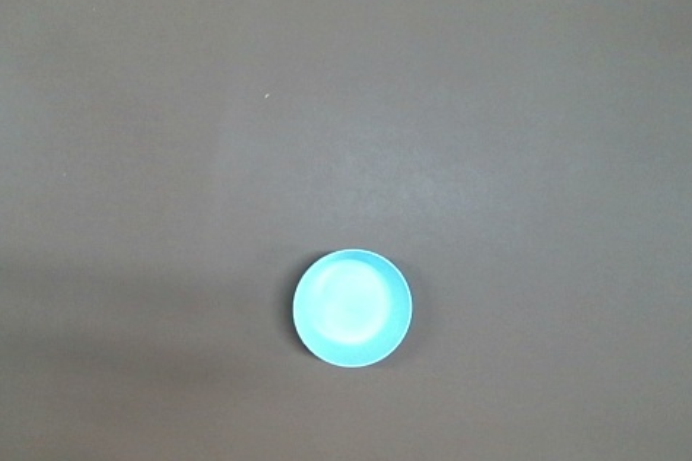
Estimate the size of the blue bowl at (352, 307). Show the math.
Physical size ≈ 12.4 cm
Opposite edges: (352, 250), (352, 366)
Size in the image = 366 − 250 = 116 px
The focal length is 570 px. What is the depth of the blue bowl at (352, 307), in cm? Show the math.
Distance = focal length × physical size ÷ size in the image = 570 × 12.4 ÷ 116 = 60.9 cm
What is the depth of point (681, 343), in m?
0.618
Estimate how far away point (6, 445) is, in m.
0.638
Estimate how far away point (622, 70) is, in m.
0.582
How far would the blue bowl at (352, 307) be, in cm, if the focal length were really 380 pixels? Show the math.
Distance = focal length × physical size ÷ size in the image = 380 × 12.4 ÷ 116 = 40.6 cm
